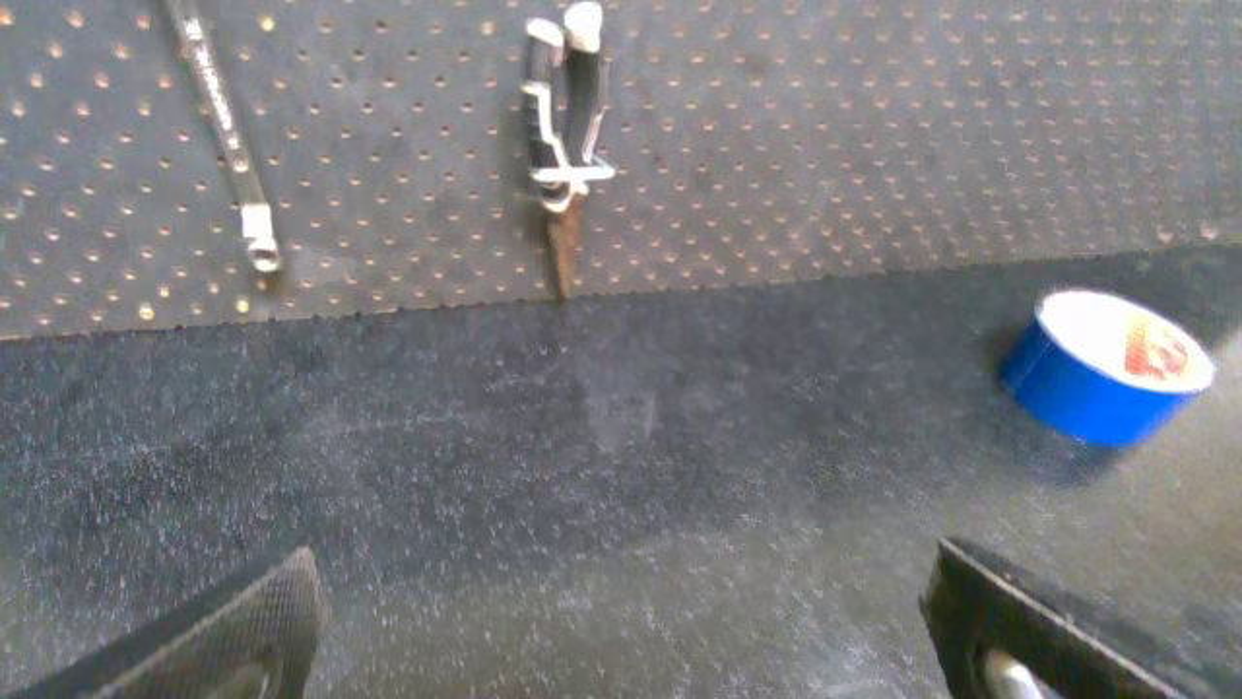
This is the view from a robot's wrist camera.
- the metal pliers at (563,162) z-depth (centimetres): 33.4
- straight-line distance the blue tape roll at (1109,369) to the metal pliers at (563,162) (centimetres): 32.0
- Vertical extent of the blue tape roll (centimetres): 4.8
